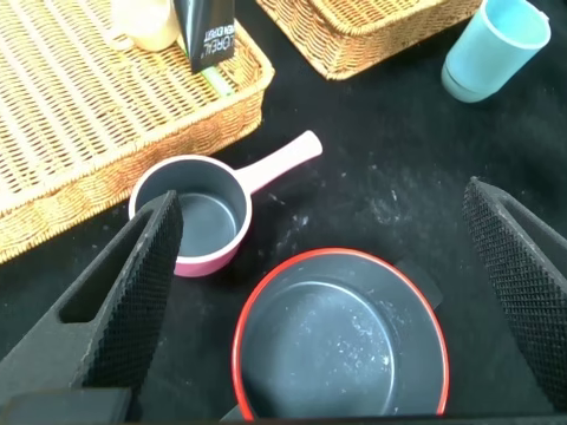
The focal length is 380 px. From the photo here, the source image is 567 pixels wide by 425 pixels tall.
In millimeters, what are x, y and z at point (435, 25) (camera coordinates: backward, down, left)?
(-476, -237, -193)

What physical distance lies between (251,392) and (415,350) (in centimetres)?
12.7

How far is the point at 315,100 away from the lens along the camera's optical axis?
16.44 inches

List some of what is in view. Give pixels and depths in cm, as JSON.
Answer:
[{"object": "pot", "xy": [341, 342], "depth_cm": 31.4}]

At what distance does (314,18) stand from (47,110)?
273mm

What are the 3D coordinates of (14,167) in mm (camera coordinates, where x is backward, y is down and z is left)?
(-318, -38, 222)

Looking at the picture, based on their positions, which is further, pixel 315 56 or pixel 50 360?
pixel 315 56

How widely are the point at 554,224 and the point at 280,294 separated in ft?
1.04

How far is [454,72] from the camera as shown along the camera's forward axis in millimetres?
436

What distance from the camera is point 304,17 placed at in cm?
40.7

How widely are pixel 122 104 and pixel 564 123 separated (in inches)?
20.75

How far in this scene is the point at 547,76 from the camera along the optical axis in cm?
51.3

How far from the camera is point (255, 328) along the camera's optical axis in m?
0.30

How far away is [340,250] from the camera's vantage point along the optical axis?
0.906 ft

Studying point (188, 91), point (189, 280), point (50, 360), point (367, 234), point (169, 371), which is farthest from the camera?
point (188, 91)

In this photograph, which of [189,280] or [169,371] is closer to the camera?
[169,371]

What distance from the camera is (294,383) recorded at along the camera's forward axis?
0.29 meters

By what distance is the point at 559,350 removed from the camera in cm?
8.2
